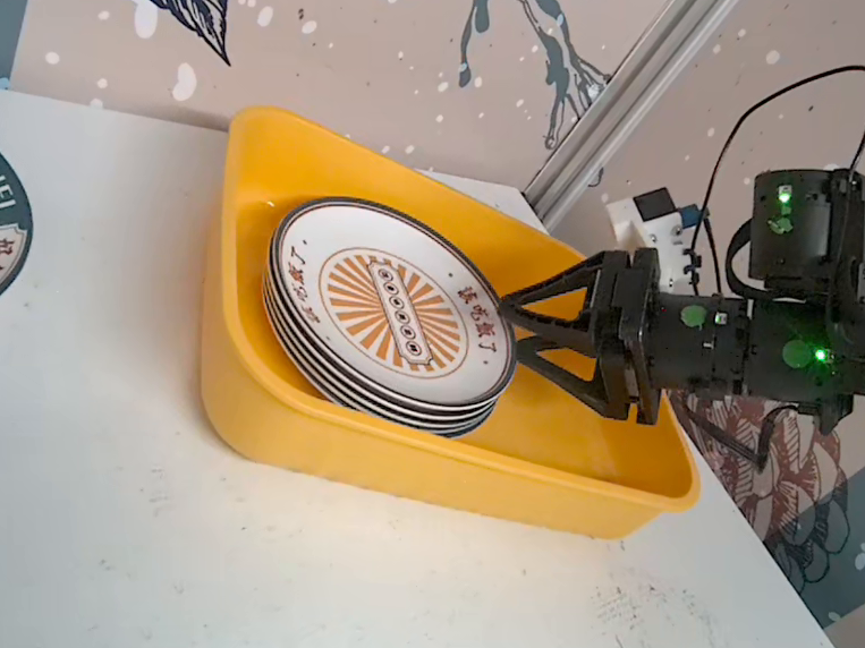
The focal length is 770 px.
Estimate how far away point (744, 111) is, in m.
0.762
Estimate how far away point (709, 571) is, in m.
0.604
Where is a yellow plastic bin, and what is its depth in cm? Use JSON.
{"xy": [595, 452], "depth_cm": 60.1}
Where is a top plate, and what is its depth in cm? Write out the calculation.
Location: (391, 297)
Opposite edges: (282, 224), (507, 384)
Size in pixels = √((507 − 282)² + (384 − 224)²) = 276 px
Actual size ≈ 17.9 cm
Distance = focal length × actual size / size in pixels = 770 × 17.9 / 276 = 49.9 cm
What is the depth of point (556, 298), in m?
0.507
